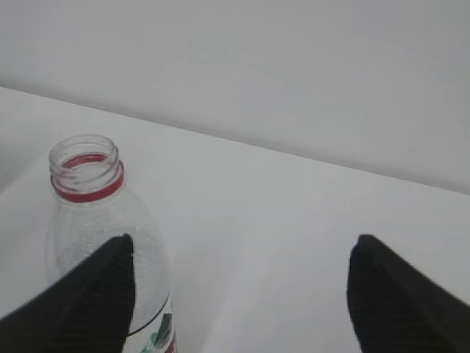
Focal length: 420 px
The axial distance from the jaws to the bottle located at (99, 209) is 67 mm.
Compared with the fingertips, the bottle located at (99, 209) sits off to the side by 63 mm to the left.
